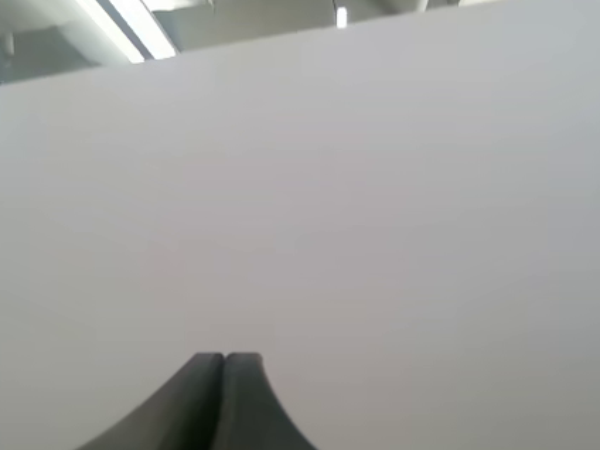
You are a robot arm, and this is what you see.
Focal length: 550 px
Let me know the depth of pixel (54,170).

Estimated at 41.8cm.

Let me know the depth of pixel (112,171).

Estimated at 41.1cm.

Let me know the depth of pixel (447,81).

Estimated at 37.8cm.

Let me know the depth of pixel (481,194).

Estimated at 39.1cm.

